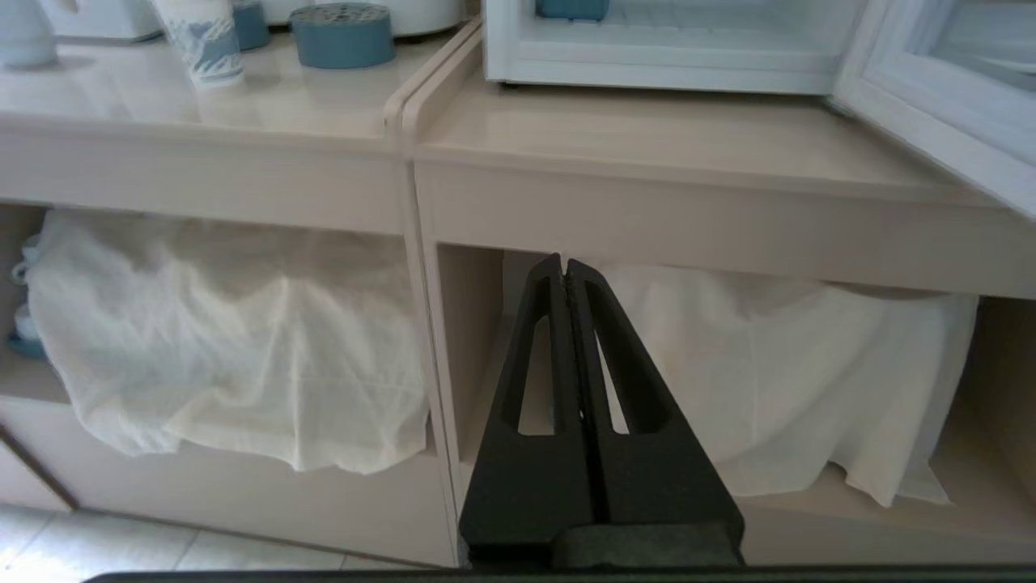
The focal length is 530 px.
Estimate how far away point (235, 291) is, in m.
0.780
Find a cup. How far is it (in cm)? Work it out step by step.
Location: (203, 53)
Edges: (173, 46), (235, 34)
Size in pixels = √((235 - 173)² + (46 - 34)²) = 63 px
Actual size ≈ 6.2 cm
Distance = focal length × actual size / size in pixels = 530 × 6.2 / 63 = 52.2 cm
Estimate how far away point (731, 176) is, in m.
0.439
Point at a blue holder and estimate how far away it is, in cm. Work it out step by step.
Location: (343, 31)
Edges: (294, 39), (391, 32)
Size in pixels = √((391 - 294)² + (39 - 32)²) = 97 px
Actual size ≈ 11.3 cm
Distance = focal length × actual size / size in pixels = 530 × 11.3 / 97 = 61.7 cm
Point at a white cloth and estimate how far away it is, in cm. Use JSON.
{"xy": [228, 330], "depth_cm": 79.7}
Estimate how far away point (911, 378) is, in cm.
64.6
